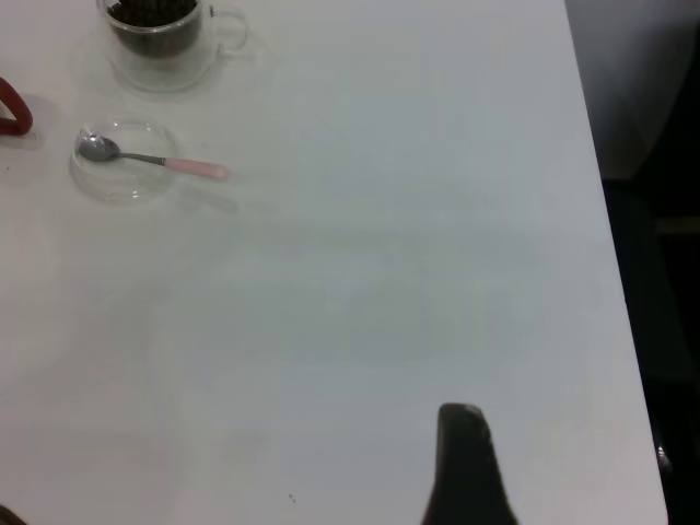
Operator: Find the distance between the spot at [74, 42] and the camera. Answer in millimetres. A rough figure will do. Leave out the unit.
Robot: 618
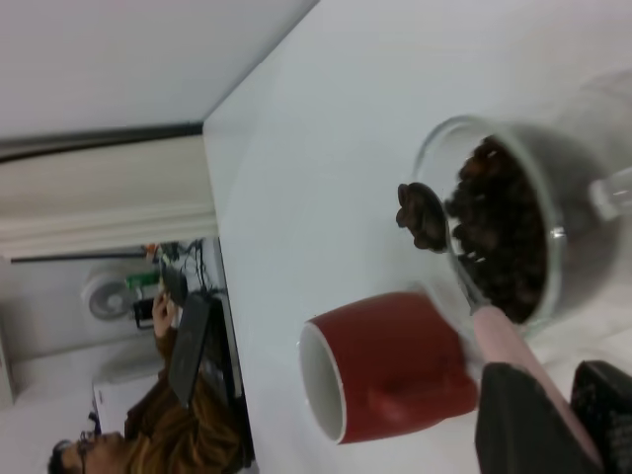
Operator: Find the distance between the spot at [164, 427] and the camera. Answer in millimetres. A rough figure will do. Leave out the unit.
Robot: 1991
